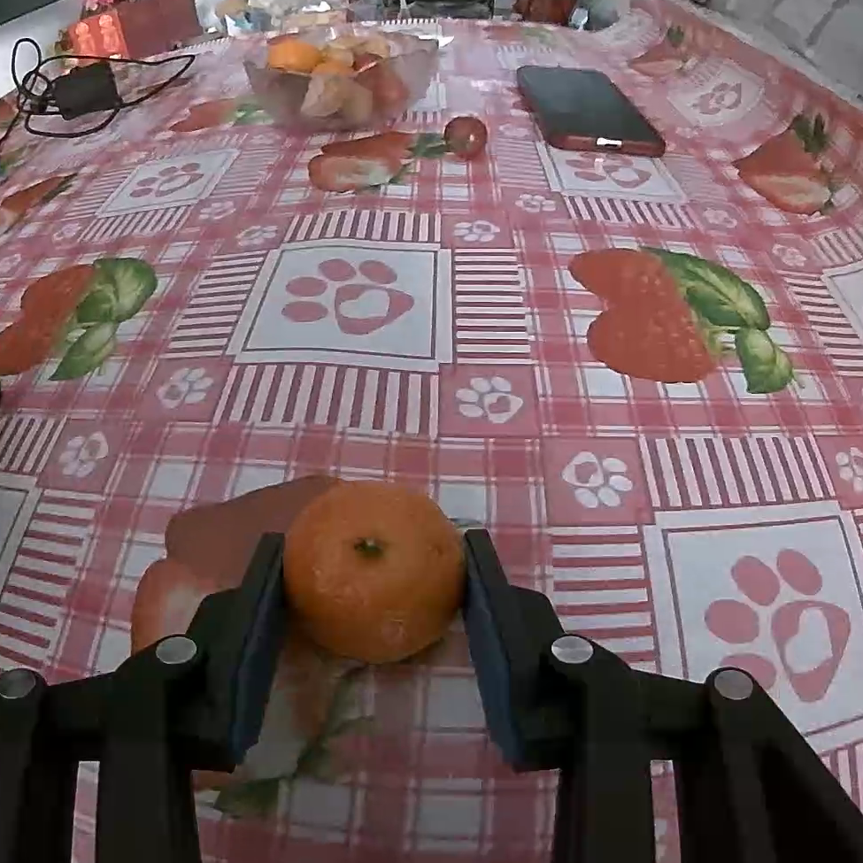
Do you think the mandarin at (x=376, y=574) is narrow enough for the gripper fingers if they open to 0.016 m?
Answer: Nope.
Which way in the image, up or down, should the robot move the mandarin to put it at the red phone?
Answer: up
If the robot picked up the red phone and set it down at the mandarin, would the object move farther from the camera or closer to the camera?
Answer: closer
Which horizontal direction does the mandarin take toward the red phone in this image, right or left?
Answer: right
